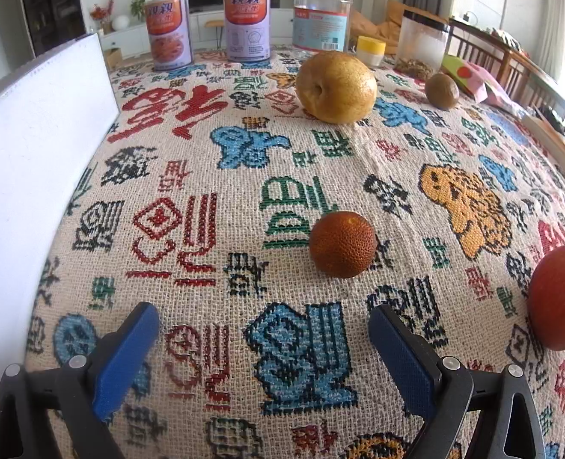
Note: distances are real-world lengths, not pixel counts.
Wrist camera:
Say how far the spot at pixel <332, 57> is from the spot at pixel <203, 63>.
Answer: around 24cm
Distance of the spot at pixel <433, 127> from the lens?
Answer: around 24cm
Checking: how far is the spot at pixel <203, 63> from my camera right now?
Answer: around 32cm
How far away does the spot at pixel <332, 57> sit from the point where this was shot?
Answer: around 17cm
The spot at pixel <423, 73> or the spot at pixel <471, 155>, which one's closer?
Answer: the spot at pixel <471, 155>
